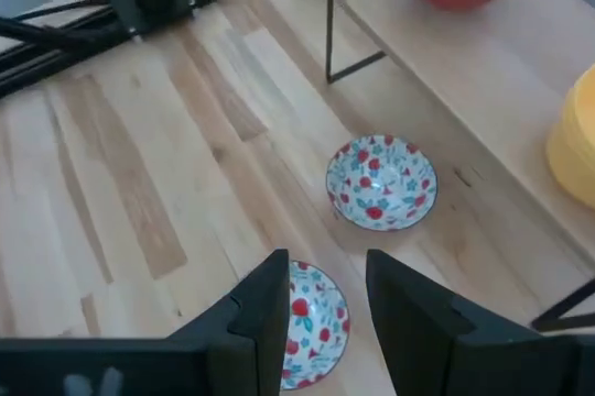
Operator: Sideways adjustment for the floral mini bowl seen at [381, 176]?
Robot: 4 inches right
Operator: Range to the yellow mini bowl seen at [582, 160]?
Robot: ~9 inches
Operator: Tell me the sideways offset of the yellow mini bowl seen at [582, 160] relative to the end effector.
Robot: 7 inches right
Operator: Given the gripper's current pointing direction, how far ahead of the fingertips is the floral mini bowl seen at [381, 176]?
Robot: ~13 inches
